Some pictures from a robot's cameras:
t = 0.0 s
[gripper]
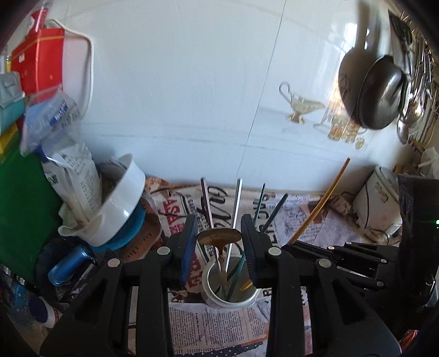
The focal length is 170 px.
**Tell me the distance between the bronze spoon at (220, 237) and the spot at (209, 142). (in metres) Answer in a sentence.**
The bronze spoon at (220, 237) and the spot at (209, 142) sit about 0.266 m from each other.

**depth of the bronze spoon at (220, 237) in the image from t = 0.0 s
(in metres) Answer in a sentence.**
The bronze spoon at (220, 237) in the image from t = 0.0 s is at a depth of 0.114 m.

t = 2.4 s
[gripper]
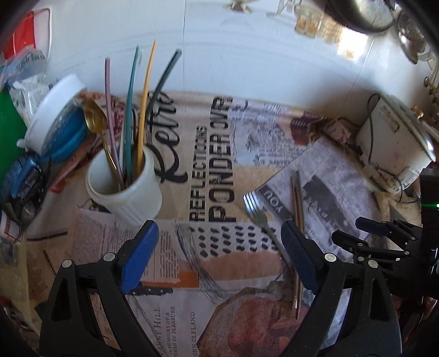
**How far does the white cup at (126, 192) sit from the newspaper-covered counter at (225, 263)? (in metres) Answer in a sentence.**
Measured point to point, the newspaper-covered counter at (225, 263) and the white cup at (126, 192) are 0.157 m apart.

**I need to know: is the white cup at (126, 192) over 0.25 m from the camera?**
no

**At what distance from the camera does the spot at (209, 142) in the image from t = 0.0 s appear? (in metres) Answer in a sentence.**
The picture puts the spot at (209, 142) in the image from t = 0.0 s at a depth of 0.352 m.

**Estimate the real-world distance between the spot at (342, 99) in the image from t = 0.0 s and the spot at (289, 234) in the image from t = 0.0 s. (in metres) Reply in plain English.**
Straight-line distance, the spot at (342, 99) in the image from t = 0.0 s to the spot at (289, 234) in the image from t = 0.0 s: 0.380 m.

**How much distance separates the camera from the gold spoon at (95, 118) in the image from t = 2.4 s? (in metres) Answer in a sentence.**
The range from the camera to the gold spoon at (95, 118) in the image from t = 2.4 s is 0.161 m.

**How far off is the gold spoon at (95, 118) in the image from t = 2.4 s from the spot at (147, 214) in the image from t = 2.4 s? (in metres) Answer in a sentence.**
The Euclidean distance from the spot at (147, 214) in the image from t = 2.4 s to the gold spoon at (95, 118) in the image from t = 2.4 s measures 0.148 m.

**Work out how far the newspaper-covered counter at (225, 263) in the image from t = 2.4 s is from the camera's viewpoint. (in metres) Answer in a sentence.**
The z-distance from the camera to the newspaper-covered counter at (225, 263) in the image from t = 2.4 s is 0.210 m.

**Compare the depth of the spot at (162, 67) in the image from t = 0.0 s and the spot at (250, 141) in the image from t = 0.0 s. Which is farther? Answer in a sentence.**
Of the spot at (162, 67) in the image from t = 0.0 s and the spot at (250, 141) in the image from t = 0.0 s, the one with the larger depth is the spot at (250, 141) in the image from t = 0.0 s.

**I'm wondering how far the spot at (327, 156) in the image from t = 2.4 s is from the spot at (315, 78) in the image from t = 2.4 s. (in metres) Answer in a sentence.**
The segment joining the spot at (315, 78) in the image from t = 2.4 s and the spot at (327, 156) in the image from t = 2.4 s has a length of 0.198 m.

